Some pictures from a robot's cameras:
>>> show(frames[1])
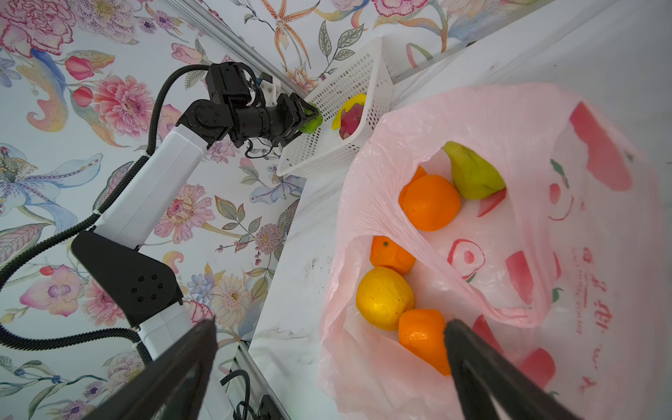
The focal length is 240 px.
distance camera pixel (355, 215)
About 24.1 centimetres.

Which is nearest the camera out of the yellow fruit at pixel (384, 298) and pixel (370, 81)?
The yellow fruit at pixel (384, 298).

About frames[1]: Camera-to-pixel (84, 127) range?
About 51.2 centimetres.

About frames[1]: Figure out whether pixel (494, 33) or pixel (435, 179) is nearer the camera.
Pixel (435, 179).

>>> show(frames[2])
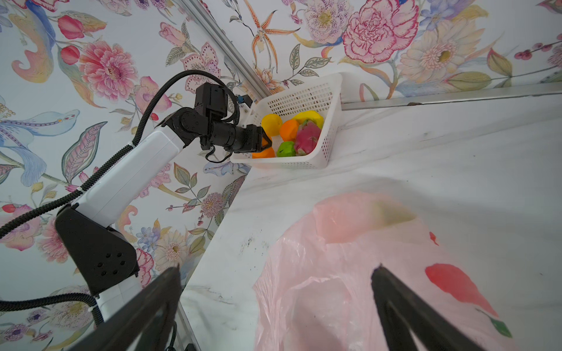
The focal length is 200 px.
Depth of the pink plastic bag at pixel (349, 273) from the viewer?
About 20.8 centimetres.

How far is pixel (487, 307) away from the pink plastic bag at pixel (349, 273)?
About 10.3 centimetres.

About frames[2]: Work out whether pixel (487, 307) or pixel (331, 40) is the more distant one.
Pixel (331, 40).

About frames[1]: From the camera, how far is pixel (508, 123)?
About 15.3 centimetres.

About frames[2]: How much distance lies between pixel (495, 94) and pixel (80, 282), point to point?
About 104.2 centimetres.

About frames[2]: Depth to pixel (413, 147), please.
About 40.7 centimetres.

